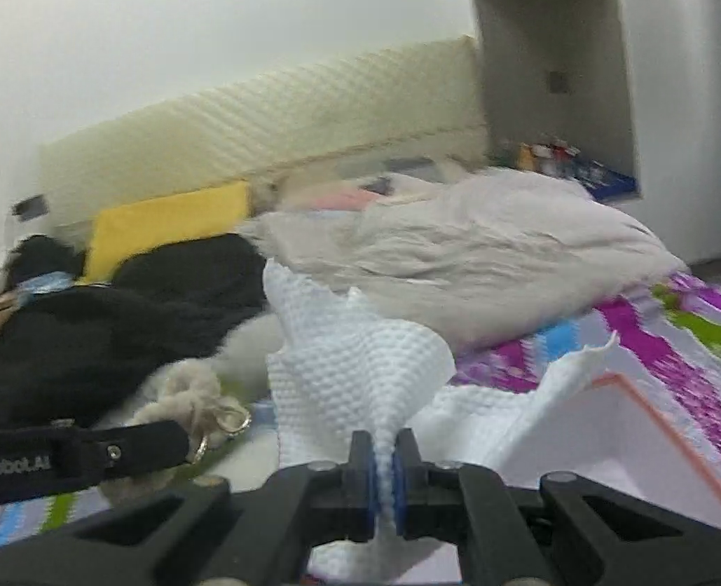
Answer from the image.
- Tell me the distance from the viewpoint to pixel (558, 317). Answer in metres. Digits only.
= 0.79
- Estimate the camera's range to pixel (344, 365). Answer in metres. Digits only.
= 0.16
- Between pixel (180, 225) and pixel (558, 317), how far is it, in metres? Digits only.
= 1.41
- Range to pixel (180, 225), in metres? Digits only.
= 1.78
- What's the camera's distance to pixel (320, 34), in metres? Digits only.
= 1.88
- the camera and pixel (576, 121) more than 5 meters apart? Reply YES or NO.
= NO
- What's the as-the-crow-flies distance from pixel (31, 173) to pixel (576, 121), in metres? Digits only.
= 2.36
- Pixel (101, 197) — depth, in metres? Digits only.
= 1.89
